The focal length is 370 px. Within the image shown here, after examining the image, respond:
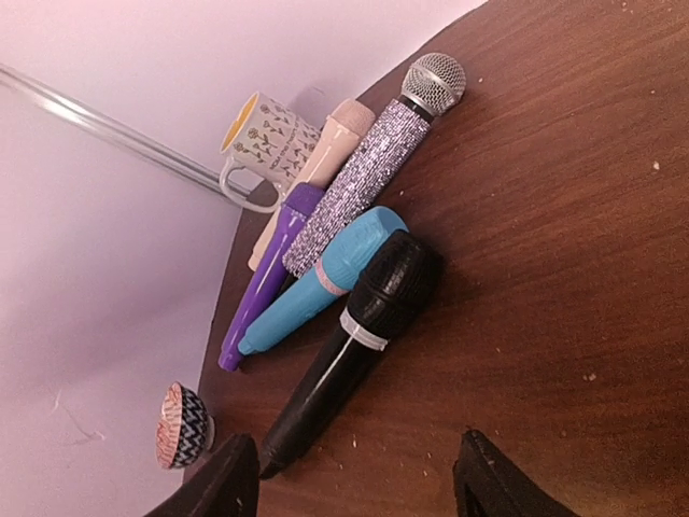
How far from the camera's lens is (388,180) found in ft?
1.008

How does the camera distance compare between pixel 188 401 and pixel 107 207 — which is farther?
pixel 107 207

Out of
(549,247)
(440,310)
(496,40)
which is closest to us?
(549,247)

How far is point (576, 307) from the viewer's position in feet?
0.508

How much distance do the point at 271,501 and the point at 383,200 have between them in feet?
0.941

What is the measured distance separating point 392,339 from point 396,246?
7.0cm

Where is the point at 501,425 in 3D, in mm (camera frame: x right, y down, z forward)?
(76, 86, 160)

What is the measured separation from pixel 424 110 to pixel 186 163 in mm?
536

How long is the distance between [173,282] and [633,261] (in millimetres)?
633

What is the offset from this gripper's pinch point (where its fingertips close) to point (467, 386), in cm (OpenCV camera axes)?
(6.3, 1.7, 9.3)

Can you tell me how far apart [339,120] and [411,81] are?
0.107 meters

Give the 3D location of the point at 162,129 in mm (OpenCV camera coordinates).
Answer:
(-345, -232, 584)

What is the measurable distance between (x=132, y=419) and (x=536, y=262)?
0.579 metres

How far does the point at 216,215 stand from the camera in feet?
2.257

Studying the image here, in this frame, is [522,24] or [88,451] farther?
[88,451]

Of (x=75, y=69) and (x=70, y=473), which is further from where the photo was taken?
(x=75, y=69)

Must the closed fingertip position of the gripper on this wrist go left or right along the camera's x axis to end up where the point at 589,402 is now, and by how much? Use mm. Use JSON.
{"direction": "right", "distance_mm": 106}

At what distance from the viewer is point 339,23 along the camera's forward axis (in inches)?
15.75

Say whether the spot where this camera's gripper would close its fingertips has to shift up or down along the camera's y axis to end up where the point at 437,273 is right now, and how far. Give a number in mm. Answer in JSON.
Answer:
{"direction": "up", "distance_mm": 44}

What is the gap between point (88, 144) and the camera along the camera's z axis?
0.537m

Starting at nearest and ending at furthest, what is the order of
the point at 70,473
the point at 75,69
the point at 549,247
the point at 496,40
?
the point at 549,247 < the point at 496,40 < the point at 70,473 < the point at 75,69

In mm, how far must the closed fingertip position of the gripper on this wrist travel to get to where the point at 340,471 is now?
166

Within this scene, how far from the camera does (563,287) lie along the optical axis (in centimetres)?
16.5

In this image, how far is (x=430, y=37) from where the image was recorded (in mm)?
402

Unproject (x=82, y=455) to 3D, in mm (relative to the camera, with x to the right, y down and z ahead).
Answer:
(-401, 298, 388)

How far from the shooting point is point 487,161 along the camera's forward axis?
24.1cm

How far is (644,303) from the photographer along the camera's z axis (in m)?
0.127
